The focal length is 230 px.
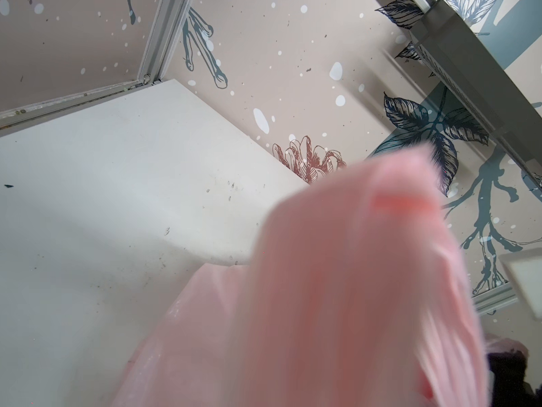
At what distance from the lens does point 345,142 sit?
60.2 centimetres

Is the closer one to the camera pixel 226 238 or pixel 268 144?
pixel 226 238

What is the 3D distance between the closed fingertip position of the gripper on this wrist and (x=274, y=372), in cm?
5.9

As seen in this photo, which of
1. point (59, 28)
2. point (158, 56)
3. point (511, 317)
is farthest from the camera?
point (511, 317)

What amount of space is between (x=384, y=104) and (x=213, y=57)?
0.42 metres

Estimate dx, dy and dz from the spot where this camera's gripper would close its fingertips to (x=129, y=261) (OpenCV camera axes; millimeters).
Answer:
(-145, 8, 137)

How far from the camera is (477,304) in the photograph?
0.81m

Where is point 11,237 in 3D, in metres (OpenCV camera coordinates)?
(-0.219, 0.027, 0.187)

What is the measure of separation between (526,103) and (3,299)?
26.07 inches

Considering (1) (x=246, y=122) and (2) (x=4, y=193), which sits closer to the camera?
(2) (x=4, y=193)

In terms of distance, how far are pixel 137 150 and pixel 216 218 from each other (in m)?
0.15

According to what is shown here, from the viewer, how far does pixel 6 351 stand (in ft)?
0.50

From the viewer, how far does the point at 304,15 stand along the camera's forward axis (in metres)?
0.47

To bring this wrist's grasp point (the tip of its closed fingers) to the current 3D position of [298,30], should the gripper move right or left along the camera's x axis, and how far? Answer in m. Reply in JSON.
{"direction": "right", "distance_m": 0.061}

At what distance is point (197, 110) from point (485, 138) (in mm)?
693

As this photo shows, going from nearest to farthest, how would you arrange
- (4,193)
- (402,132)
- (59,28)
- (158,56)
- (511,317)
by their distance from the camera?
(4,193), (59,28), (158,56), (402,132), (511,317)

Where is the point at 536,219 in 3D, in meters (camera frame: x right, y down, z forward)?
(0.737, 0.041, 0.653)

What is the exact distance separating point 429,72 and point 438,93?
0.173 ft

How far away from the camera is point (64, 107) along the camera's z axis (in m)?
0.36

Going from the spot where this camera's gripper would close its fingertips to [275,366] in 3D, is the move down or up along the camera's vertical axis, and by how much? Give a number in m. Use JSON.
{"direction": "down", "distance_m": 0.045}

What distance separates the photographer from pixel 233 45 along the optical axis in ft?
1.67

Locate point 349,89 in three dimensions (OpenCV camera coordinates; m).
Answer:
(0.183, -0.250, 0.537)

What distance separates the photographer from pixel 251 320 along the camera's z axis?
176 mm

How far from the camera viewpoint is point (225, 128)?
0.55m

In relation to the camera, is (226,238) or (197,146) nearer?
(226,238)

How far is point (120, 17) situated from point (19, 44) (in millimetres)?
171

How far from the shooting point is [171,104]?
46.5 centimetres
